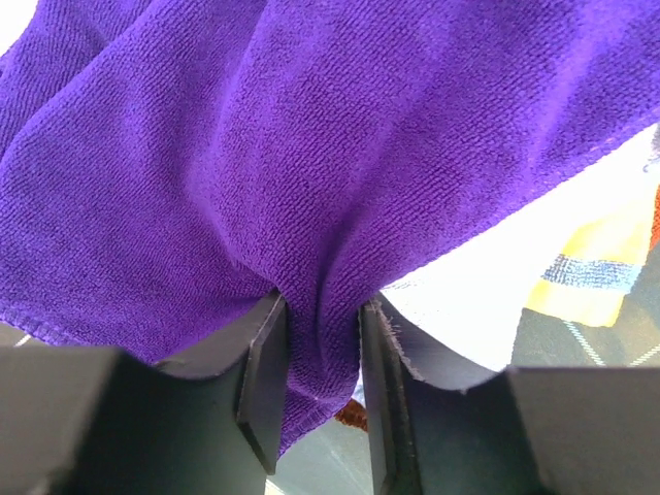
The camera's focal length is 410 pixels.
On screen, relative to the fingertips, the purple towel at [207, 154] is higher.
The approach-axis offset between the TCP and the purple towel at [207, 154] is 3 cm.
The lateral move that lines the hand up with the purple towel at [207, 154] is 4 cm to the left.
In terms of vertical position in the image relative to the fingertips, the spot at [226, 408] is further down.
